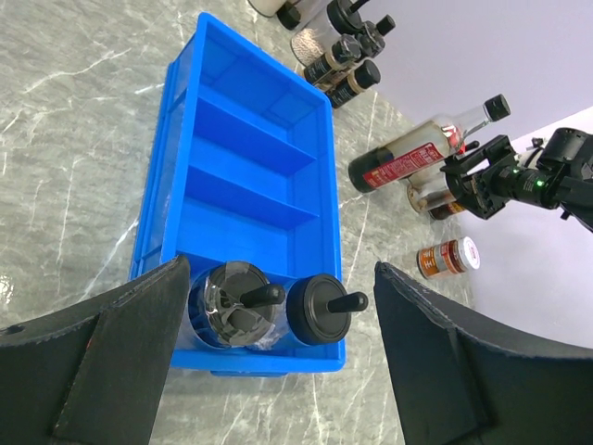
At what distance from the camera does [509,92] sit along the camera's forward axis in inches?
31.75

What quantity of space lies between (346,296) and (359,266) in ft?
0.876

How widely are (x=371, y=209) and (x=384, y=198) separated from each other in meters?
0.059

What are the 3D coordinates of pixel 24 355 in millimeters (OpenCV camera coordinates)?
(-46, 22, 60)

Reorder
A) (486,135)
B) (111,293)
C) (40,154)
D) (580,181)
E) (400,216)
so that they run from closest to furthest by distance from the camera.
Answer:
(111,293)
(40,154)
(580,181)
(400,216)
(486,135)

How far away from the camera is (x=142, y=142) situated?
37.8cm

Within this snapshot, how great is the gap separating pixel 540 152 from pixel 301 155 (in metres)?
0.454

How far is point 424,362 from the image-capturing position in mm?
92

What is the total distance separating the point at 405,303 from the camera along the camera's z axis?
0.355 feet

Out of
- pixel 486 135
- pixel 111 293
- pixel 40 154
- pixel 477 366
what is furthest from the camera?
pixel 486 135

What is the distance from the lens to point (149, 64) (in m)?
0.413

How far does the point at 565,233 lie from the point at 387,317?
0.882 m

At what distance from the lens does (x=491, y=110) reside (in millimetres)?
482

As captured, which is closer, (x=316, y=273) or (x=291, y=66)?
(x=316, y=273)

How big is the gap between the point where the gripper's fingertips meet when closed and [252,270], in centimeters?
13.3

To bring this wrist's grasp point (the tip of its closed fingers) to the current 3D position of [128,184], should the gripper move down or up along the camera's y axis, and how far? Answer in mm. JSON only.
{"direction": "up", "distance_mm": 58}

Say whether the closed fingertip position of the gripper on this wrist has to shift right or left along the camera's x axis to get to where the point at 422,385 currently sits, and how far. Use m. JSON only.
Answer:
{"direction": "right", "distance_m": 0.039}

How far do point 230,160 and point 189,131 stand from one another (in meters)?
0.131

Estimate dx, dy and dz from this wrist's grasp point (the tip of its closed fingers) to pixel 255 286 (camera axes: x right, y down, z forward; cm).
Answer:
(-2.4, 2.9, 12.4)

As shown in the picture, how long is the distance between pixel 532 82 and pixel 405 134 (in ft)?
1.453

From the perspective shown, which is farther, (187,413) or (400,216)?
(400,216)

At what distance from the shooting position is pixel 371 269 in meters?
0.581

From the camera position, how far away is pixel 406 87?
80.5 centimetres

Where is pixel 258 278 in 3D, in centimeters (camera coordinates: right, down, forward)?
(-2.9, 4.1, 27.9)

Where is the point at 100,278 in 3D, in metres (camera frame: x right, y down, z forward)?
(-0.167, 0.046, 0.310)

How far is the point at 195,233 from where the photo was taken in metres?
0.381
